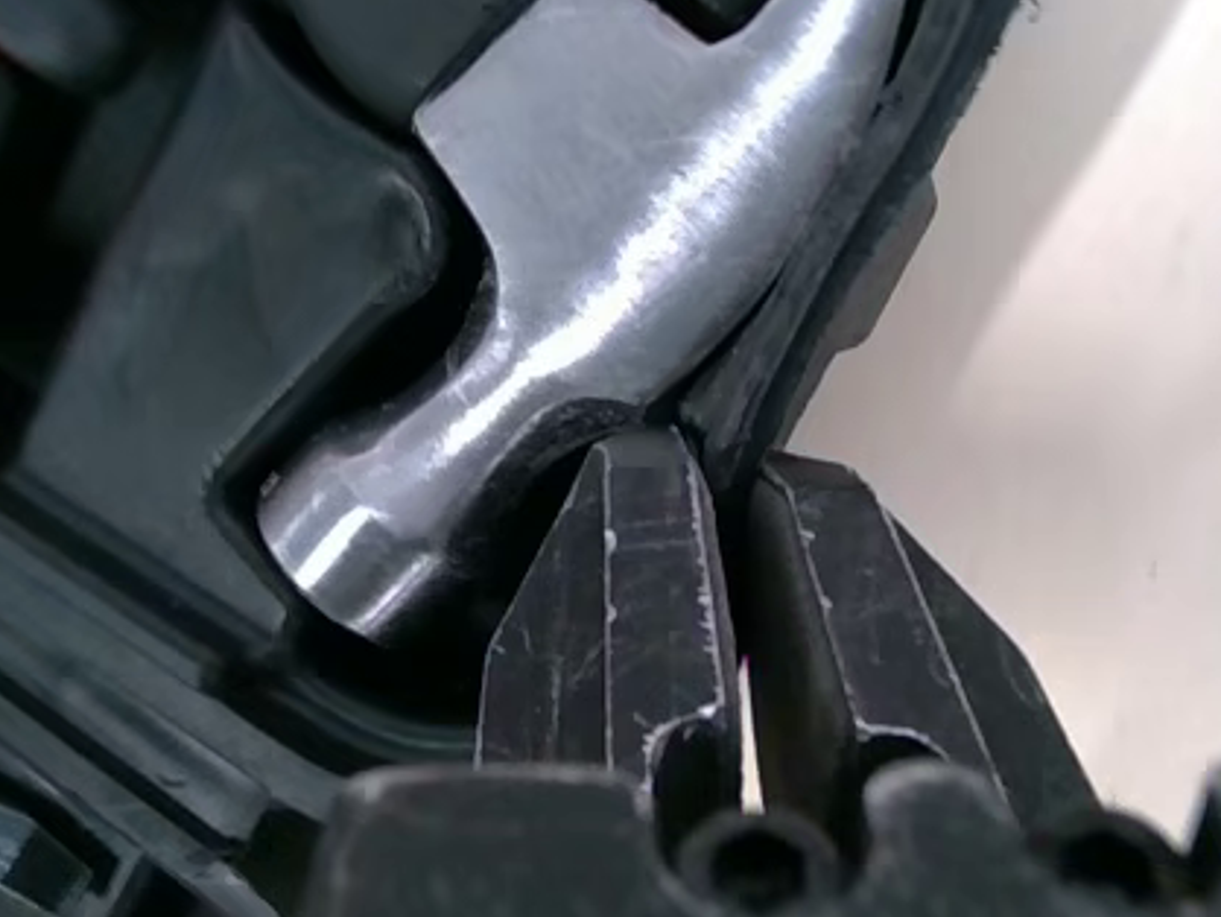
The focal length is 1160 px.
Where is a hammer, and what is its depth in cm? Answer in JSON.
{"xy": [641, 167], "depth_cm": 9.9}
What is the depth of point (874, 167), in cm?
9.8
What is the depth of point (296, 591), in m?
0.12
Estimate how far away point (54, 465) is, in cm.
12.1
